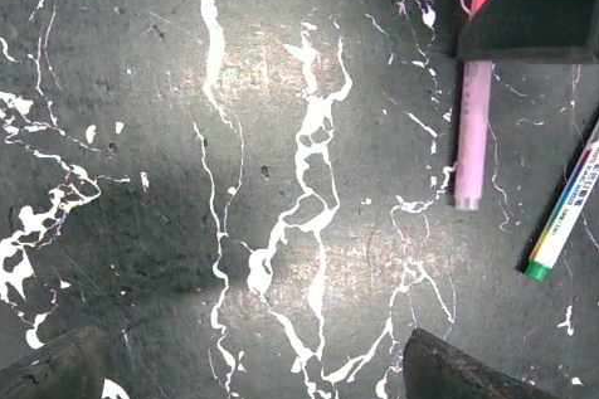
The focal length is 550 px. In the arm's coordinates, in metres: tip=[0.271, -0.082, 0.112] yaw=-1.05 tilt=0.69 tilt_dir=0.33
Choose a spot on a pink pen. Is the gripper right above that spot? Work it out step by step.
Pink pen: at (480, 67)
Where the gripper would land: (221, 267)
Error right in the picture ≈ 0.110 m
Error up in the picture ≈ 0.087 m
Picture right, in the arm's axes = (cos(yaw), sin(yaw)) = (cos(-1.05), sin(-1.05)) = (0.498, -0.867)
Picture up, in the arm's axes = (-sin(yaw), cos(yaw)) = (0.867, 0.498)
Move = error right * picture right + error up * picture up = 0.110 * (0.498, -0.867) + 0.087 * (0.867, 0.498) = (0.130, -0.052) m
New position = tip + move = (0.271, -0.082) + (0.130, -0.052) = (0.401, -0.134) m
Distance to move = sqrt(0.130^2 + (-0.052)^2) = 0.140 m
Lined up (within 0.02 m)? 0.140 >= 0.02, so no
